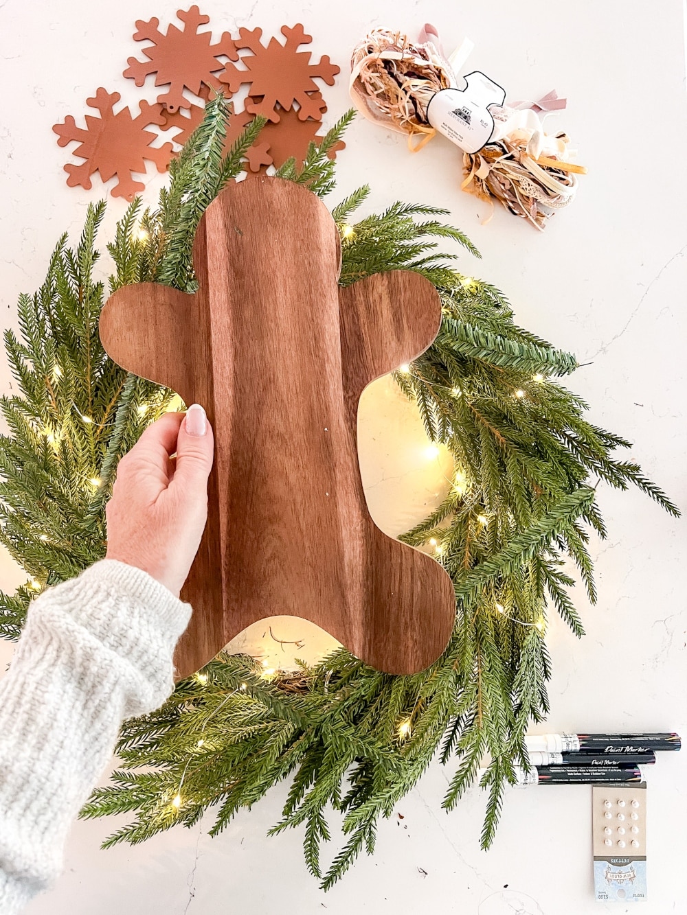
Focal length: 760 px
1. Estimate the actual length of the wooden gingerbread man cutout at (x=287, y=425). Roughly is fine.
350 millimeters
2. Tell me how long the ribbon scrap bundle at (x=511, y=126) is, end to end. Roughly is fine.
243 millimeters
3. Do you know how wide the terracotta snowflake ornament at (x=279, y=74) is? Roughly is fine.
101 millimeters
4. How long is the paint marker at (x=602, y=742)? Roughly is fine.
150 millimeters
